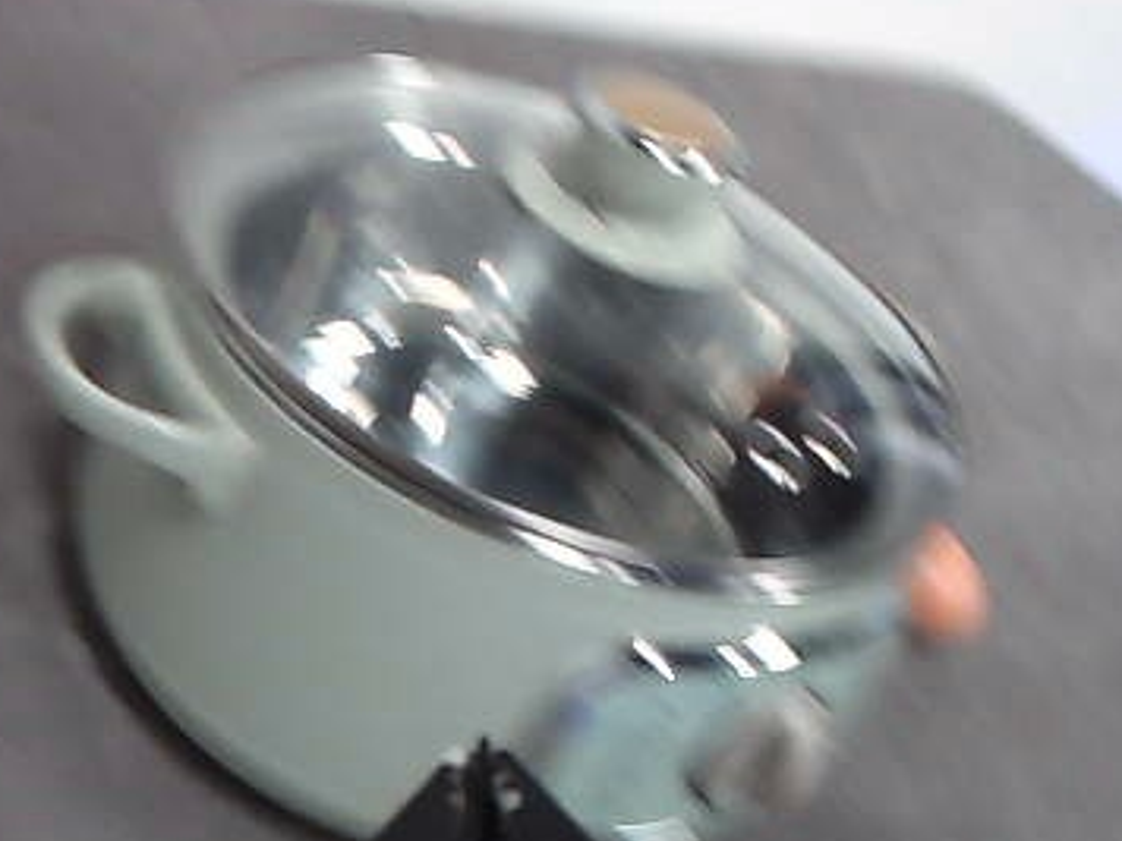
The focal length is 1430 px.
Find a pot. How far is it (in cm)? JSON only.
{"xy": [594, 565], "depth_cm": 32.1}
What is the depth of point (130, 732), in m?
0.420
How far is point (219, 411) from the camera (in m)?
0.343
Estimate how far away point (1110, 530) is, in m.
0.692
